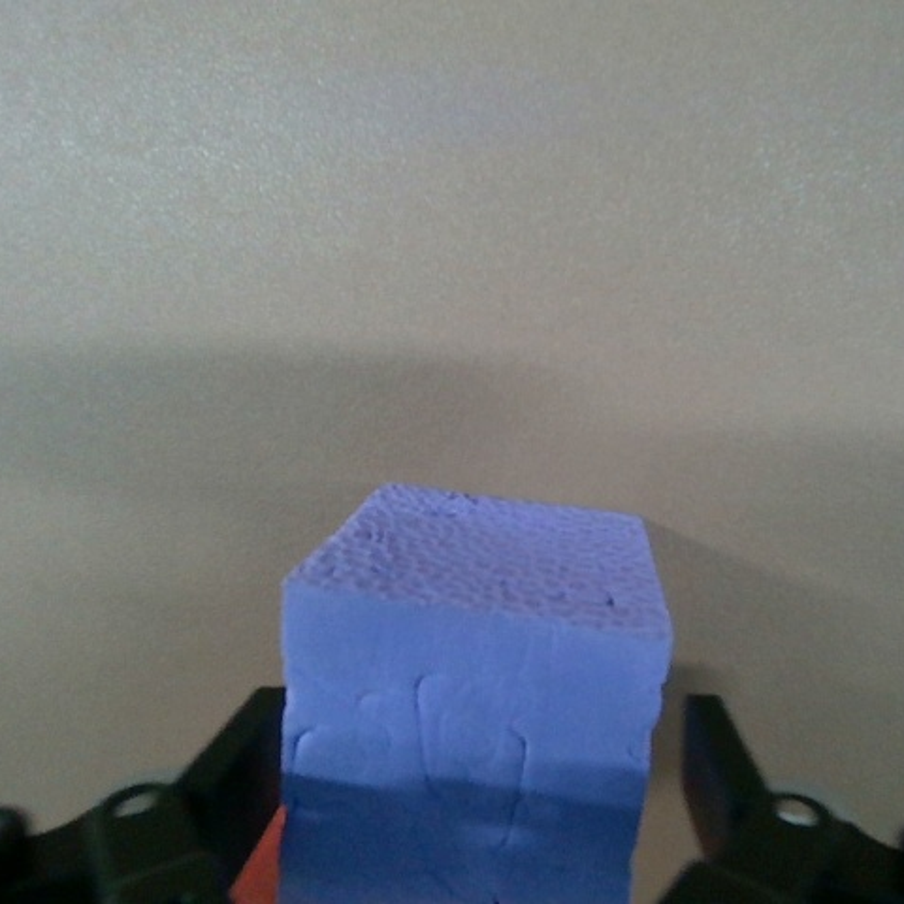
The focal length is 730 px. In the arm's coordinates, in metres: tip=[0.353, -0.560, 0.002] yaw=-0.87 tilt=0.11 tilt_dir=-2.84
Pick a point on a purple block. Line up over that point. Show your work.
Purple block: pixel (477, 641)
Where the gripper would land: (493, 716)
Gap right in the image ~ 0.005 m (measured parallel to the ground, though from here the point appears left of the landing spot)
Gap up in the image ~ 0.047 m
Image right, in the arm's axes = (cos(yaw), sin(yaw)) = (cos(-0.87), sin(-0.87)) = (0.645, -0.764)
Image up, in the arm's axes = (-sin(yaw), cos(yaw)) = (0.764, 0.645)
Move = gap right * image right + gap up * image up = 0.005 * (0.645, -0.764) + 0.047 * (0.764, 0.645) = (0.039, 0.026) m
New position = tip + move = (0.353, -0.560) + (0.039, 0.026) = (0.392, -0.534) m
Distance to move = sqrt(0.039**2 + 0.026**2) = 0.047 m
Lined up before the move (within 0.02 m)? 0.047 >= 0.02, so no
